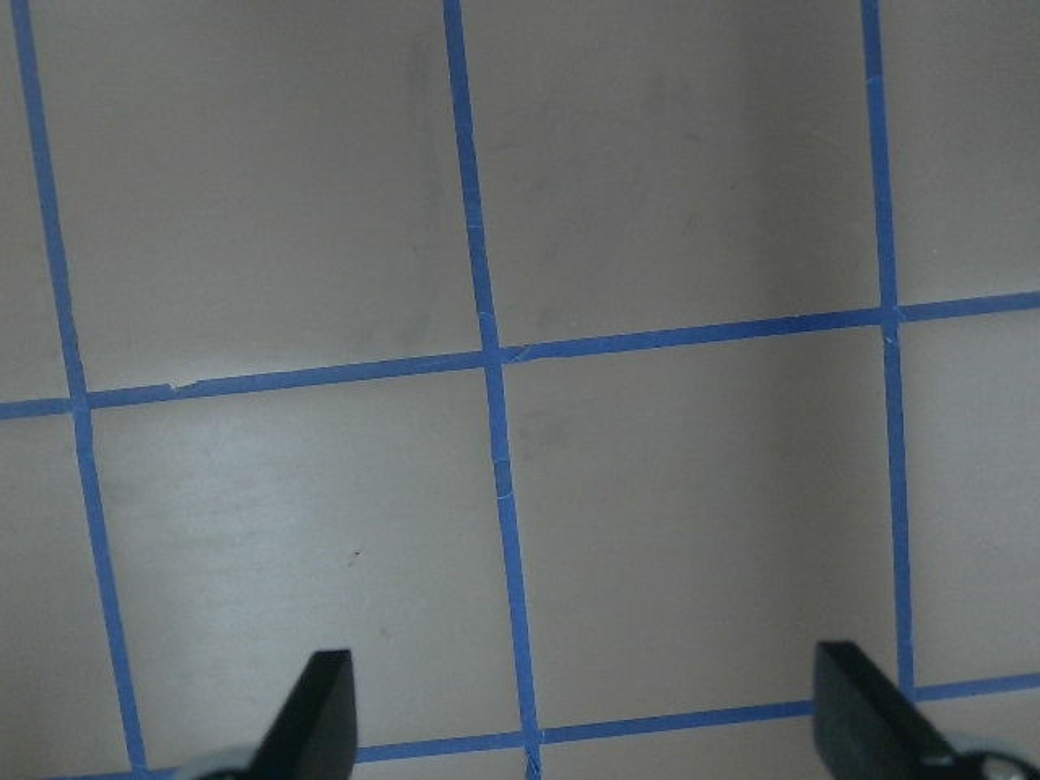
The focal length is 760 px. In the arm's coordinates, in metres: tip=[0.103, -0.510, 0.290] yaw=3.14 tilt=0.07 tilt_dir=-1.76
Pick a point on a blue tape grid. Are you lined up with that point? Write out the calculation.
Blue tape grid: pixel (488, 356)
Going straight down, the gripper lands at: (538, 467)
Error right in the image ≈ -0.028 m
Error up in the image ≈ 0.067 m
Image right, in the arm's axes = (cos(yaw), sin(yaw)) = (cos(3.14), sin(3.14)) = (-1.000, 0.002)
Image up, in the arm's axes = (-sin(yaw), cos(yaw)) = (-0.002, -1.000)
Move = error right * image right + error up * image up = -0.028 * (-1.000, 0.002) + 0.067 * (-0.002, -1.000) = (0.028, -0.067) m
Goal = tip + move = (0.103, -0.510) + (0.028, -0.067) = (0.131, -0.577) m
Length of the move = sqrt(0.028^2 + (-0.067)^2) = 0.073 m
Lined up (within 0.02 m)? 0.073 >= 0.02, so no
